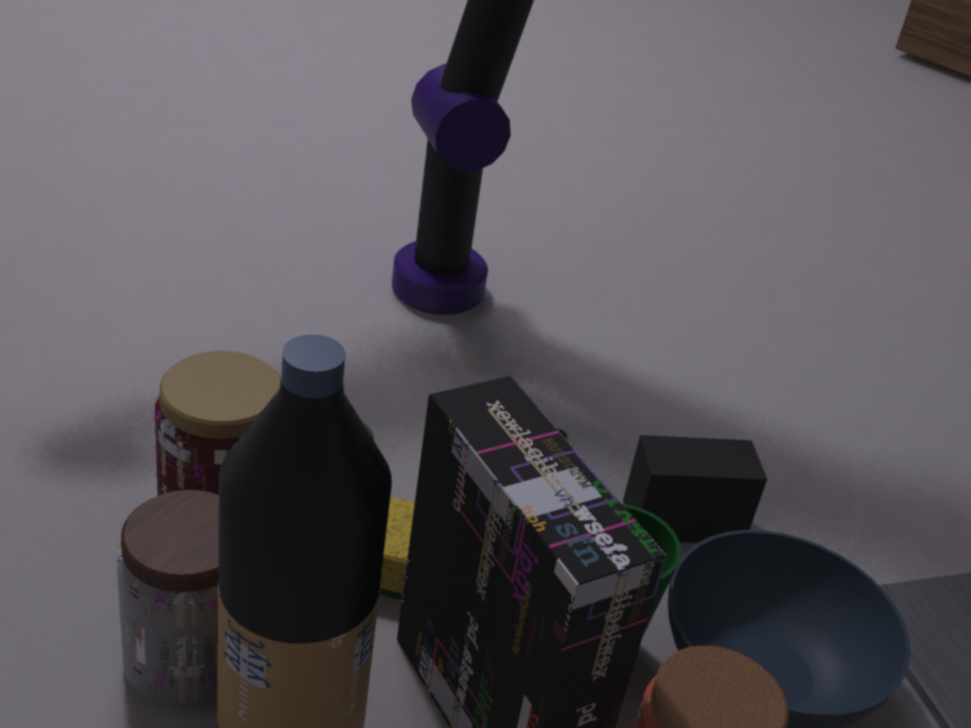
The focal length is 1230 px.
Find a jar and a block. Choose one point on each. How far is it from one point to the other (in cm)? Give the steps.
Jar: pixel (171, 597), depth: about 72.3 cm
Block: pixel (697, 483), depth: about 93.4 cm
Offset in the image plane: about 35.0 cm
Depth offset = 93.4 - 72.3 = 21.1 cm
Distance = sqrt(offset in the image plane^2 + depth offset^2) = sqrt(35.0^2 + 21.1^2) = 40.9 cm
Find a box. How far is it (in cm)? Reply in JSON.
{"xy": [520, 570], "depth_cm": 66.6}
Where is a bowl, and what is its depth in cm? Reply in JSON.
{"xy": [794, 621], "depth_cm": 90.1}
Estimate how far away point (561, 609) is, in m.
0.63
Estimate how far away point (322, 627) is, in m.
0.64
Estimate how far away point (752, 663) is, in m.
0.69
